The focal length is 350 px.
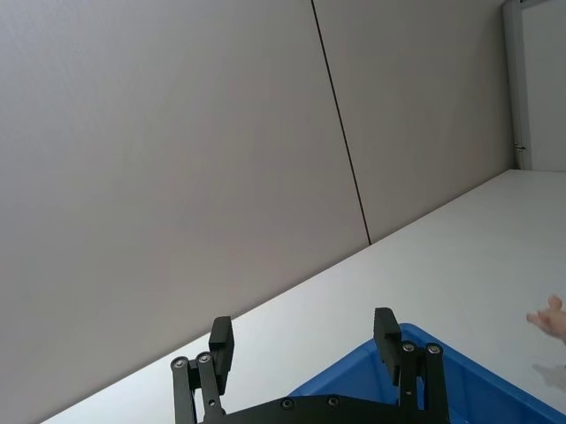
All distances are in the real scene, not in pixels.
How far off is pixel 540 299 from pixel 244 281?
397mm

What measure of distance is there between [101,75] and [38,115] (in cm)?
8.6

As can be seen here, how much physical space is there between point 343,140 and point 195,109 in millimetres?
257

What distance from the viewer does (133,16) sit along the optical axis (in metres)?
0.434

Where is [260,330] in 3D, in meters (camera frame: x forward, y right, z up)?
(0.502, -0.035, -0.179)

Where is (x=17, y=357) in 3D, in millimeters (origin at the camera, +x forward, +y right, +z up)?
(423, -327, -184)

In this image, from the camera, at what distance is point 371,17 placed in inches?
23.03

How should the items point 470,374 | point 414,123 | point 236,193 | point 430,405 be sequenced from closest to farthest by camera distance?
point 430,405 → point 470,374 → point 236,193 → point 414,123

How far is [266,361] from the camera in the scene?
442 mm

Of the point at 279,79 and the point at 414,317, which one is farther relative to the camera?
the point at 279,79

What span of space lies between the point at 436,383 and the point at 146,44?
0.479 meters

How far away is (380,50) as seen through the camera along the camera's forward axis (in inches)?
23.77

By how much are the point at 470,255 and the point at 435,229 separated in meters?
0.115

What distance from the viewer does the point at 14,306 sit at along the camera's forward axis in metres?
0.414

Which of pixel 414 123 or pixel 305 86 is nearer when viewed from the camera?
pixel 305 86

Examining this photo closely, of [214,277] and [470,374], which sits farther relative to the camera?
[214,277]

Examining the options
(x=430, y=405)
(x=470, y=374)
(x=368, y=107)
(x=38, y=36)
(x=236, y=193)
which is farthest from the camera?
(x=368, y=107)

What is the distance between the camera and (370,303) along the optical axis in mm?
495

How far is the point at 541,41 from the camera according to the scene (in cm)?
64.2

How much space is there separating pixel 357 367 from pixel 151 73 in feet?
1.384

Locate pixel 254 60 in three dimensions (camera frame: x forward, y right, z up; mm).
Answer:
(512, -45, 216)

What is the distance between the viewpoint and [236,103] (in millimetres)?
509

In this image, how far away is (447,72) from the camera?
26.47 inches
